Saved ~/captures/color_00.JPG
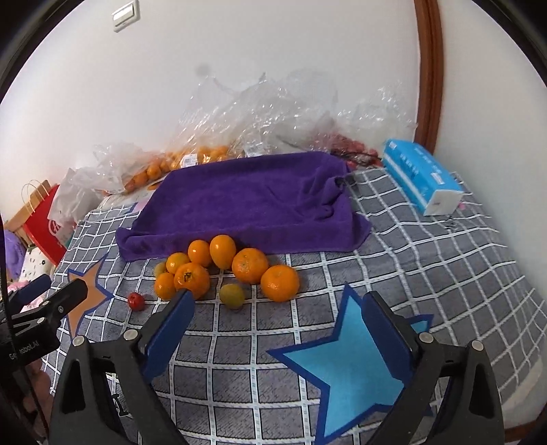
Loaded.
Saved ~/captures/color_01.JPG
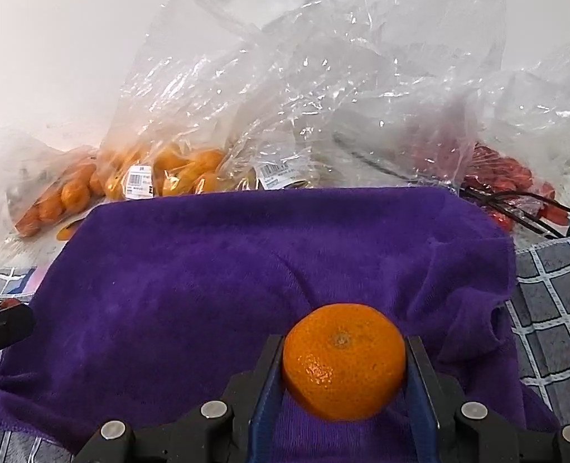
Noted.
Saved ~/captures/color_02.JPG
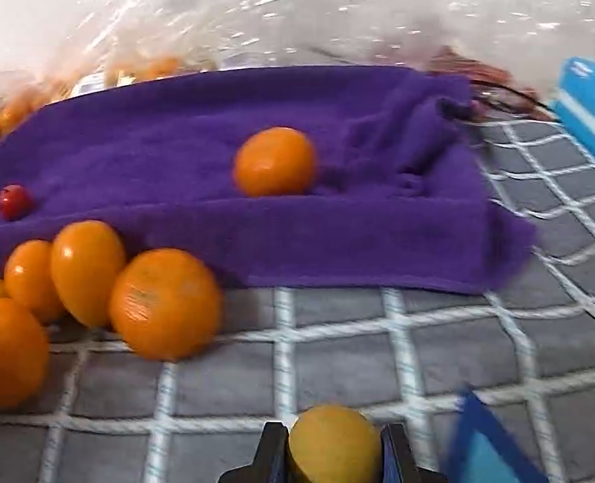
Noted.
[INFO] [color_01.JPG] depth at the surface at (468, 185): 271 millimeters
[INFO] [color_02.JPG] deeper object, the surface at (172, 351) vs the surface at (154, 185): The surface at (154, 185)
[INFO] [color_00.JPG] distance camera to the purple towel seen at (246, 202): 344 millimeters
